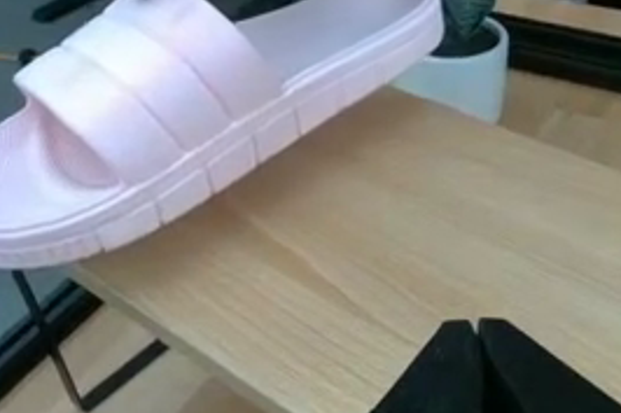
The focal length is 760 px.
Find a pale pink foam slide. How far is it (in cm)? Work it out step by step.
Position in the image: (176, 92)
Endpoints: (114, 0), (232, 182)
Span in pixels = √((232 − 114)² + (182 − 0)²) = 217 px
Real span ≈ 9.0 cm
Distance = focal length × real span / span in pixels = 760 × 9.0 / 217 = 31.5 cm
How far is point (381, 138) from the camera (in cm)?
39.6
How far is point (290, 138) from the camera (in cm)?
33.7
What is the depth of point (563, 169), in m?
0.374
